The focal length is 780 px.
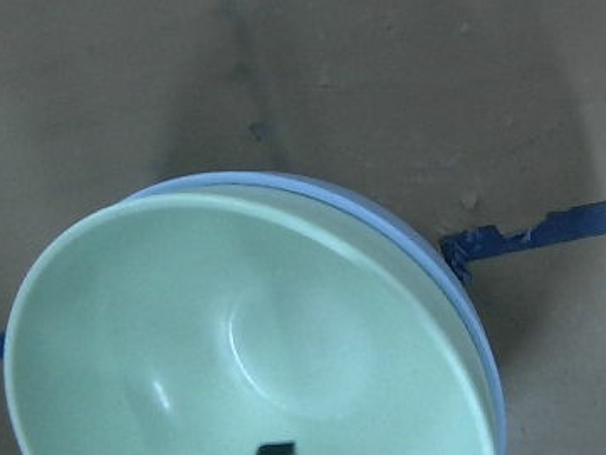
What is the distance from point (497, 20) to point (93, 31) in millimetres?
128

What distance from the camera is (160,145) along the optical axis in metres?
0.260

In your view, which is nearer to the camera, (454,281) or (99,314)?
(454,281)

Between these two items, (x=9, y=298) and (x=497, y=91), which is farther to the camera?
(x=9, y=298)

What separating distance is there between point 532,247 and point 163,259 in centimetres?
11.0

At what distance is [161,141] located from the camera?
0.850 ft

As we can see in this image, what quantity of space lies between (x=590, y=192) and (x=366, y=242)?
82 millimetres

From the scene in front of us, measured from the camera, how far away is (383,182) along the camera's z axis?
0.788 feet

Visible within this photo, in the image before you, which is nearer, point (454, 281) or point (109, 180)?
point (454, 281)

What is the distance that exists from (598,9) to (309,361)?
138 millimetres

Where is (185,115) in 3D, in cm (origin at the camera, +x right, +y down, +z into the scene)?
(-3.7, -3.6, 25.4)

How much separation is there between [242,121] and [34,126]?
7.4cm

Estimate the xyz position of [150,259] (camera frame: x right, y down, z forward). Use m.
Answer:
(-0.043, 0.009, 0.227)

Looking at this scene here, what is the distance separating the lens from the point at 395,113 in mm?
233

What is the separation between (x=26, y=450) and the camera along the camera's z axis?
22.5 centimetres

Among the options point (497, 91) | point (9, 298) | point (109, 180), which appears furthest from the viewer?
point (9, 298)

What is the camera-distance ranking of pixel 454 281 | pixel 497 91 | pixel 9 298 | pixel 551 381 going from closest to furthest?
pixel 454 281 < pixel 497 91 < pixel 551 381 < pixel 9 298

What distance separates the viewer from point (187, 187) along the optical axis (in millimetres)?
211

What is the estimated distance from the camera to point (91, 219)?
19.5cm

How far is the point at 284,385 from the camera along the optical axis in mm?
255

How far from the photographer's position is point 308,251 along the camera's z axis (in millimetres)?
235

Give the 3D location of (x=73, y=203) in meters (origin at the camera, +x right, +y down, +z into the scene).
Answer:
(-0.077, -0.008, 0.276)

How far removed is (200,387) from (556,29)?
0.505 feet
